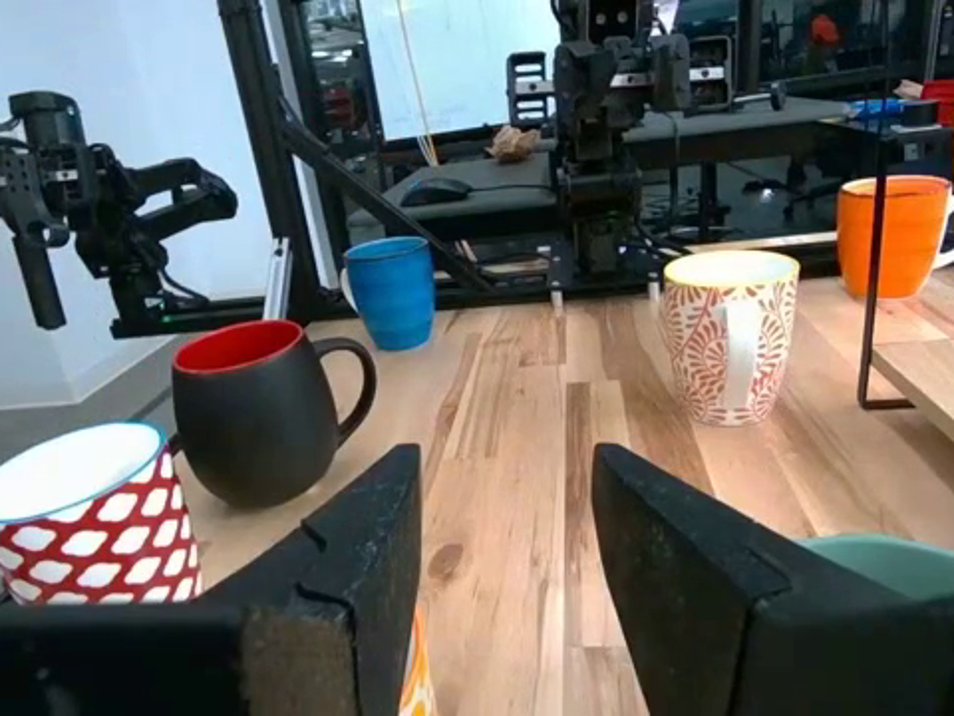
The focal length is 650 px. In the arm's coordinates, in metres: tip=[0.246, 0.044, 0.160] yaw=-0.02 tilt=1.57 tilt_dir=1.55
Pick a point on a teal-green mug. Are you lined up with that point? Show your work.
Teal-green mug: at (927, 573)
Spot straight below the gripper: below the picture
Offset right in the picture ~ 0.119 m
Offset up in the picture ~ 0.061 m
Picture right, in the arm's axes = (cos(yaw), sin(yaw)) = (cos(-0.02), sin(-0.02)) = (1.000, -0.020)
Picture up, in the arm's axes = (-sin(yaw), cos(yaw)) = (0.020, 1.000)
Move = offset right * picture right + offset up * picture up = 0.119 * (1.000, -0.020) + 0.061 * (0.020, 1.000) = (0.120, 0.059) m
Target = tip + move = (0.246, 0.044) + (0.120, 0.059) = (0.366, 0.103) m
Distance to move = sqrt(0.120**2 + 0.059**2) = 0.134 m
Lined up (within 0.02 m)? 0.134 >= 0.02, so no
